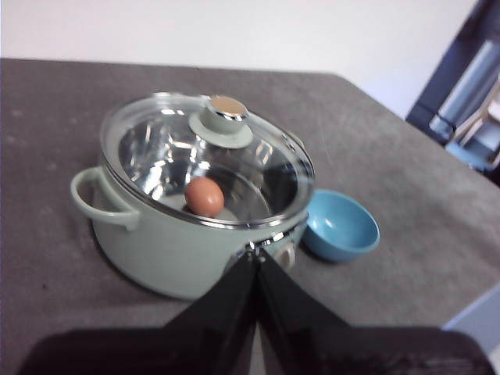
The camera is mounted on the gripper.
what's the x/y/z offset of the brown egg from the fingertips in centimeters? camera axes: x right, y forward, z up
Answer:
(-6.0, 28.0, 1.7)
